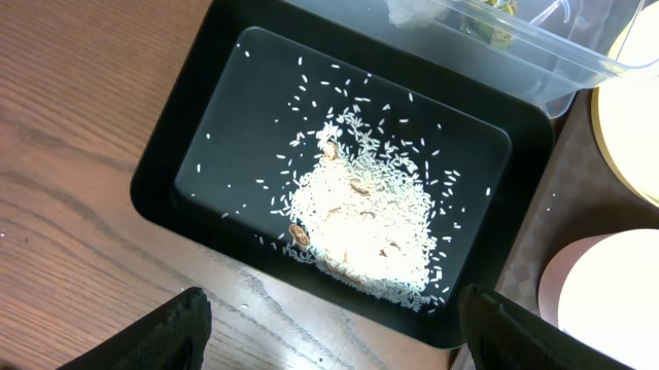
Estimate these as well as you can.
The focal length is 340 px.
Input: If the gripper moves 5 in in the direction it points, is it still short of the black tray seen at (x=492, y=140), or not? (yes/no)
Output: yes
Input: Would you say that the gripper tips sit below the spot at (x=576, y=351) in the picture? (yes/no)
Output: no
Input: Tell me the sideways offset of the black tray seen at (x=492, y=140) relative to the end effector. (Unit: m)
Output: right 0.134 m
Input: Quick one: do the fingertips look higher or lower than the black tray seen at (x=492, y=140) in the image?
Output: lower
